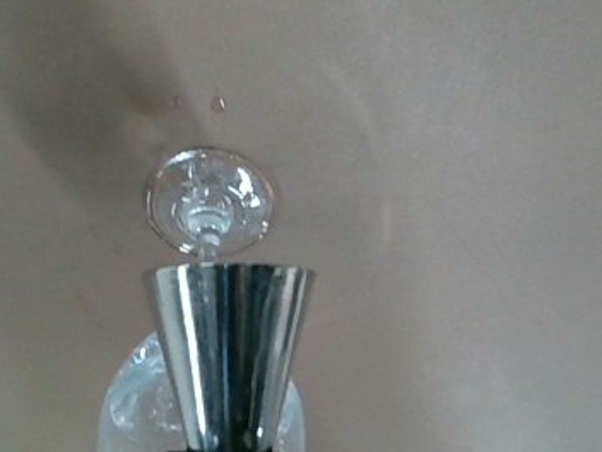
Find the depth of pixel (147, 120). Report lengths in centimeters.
Looks like 32.1 centimeters.
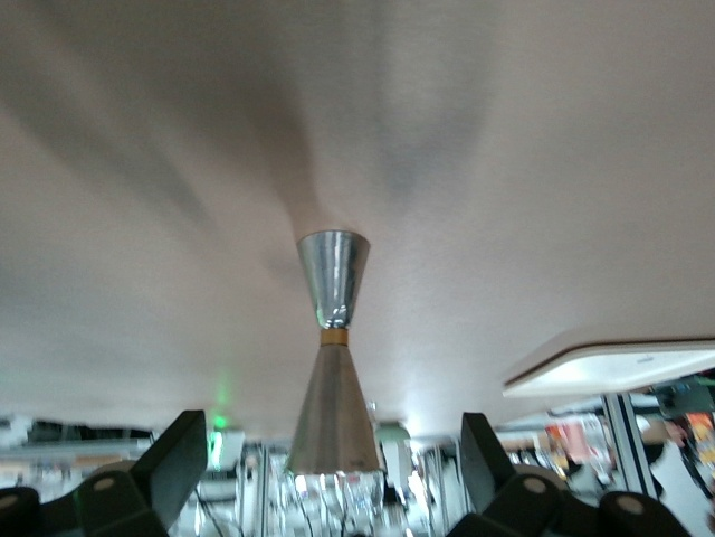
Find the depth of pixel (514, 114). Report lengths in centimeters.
Looks like 15.1 centimeters.
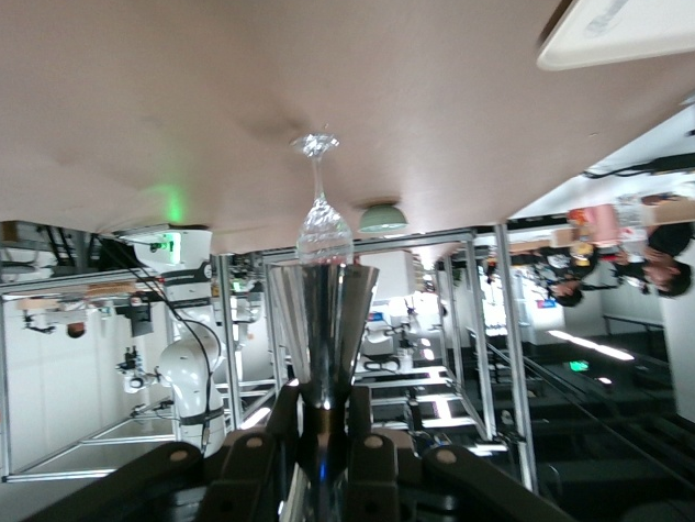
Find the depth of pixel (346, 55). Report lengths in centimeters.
Looks like 37.7 centimeters.
